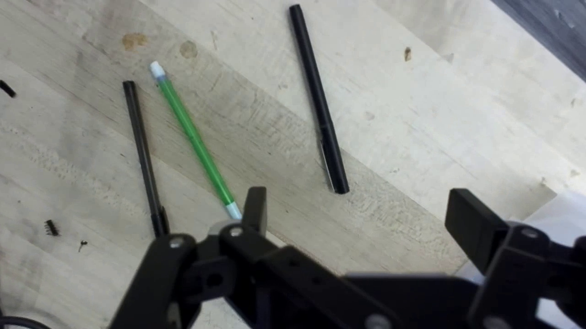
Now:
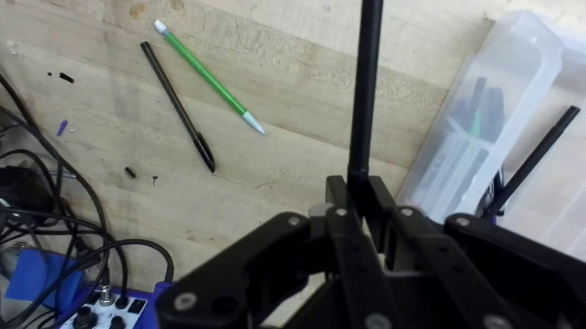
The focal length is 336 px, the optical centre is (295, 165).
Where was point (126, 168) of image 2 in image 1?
[48, 221]
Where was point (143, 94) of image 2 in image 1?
[105, 140]
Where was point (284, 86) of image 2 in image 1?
[289, 185]
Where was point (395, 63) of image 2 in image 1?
[428, 200]
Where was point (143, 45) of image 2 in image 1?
[126, 83]
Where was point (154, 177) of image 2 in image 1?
[83, 242]
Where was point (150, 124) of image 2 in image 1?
[102, 177]
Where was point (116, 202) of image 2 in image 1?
[18, 258]
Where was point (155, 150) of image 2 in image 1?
[97, 210]
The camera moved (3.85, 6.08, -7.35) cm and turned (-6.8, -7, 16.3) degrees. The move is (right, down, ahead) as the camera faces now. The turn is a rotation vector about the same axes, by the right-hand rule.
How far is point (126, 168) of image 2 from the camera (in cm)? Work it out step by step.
Same point in image 1: (48, 221)
Lens distortion: small
With the camera's turn undone = (48, 221) rotated by (6.8, 7, -16.3) degrees = (128, 234)
Shift in y = 234 - 168 = 66 px
Pixels from centre = 234 - 165 = 69 px
Depth = (focal length * move down - pixels from centre * move ahead) / shift = (336 * 6.08 - 69 * (-7.35)) / 66 = (2042.88 - (-507.15)) / 66 = 2550.03 / 66 = 38.6 cm
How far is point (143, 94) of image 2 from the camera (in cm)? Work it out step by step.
Same point in image 1: (105, 140)
Lens distortion: small
With the camera's turn undone = (105, 140) rotated by (6.8, 7, -16.3) degrees = (150, 149)
Shift in y = 149 - 94 = 55 px
Pixels from centre = 149 - 165 = -16 px
Depth = (focal length * move down - pixels from centre * move ahead) / shift = (336 * 6.08 - (-16) * (-7.35)) / 55 = (2042.88 - 117.6) / 55 = 1925.28 / 55 = 35.0 cm
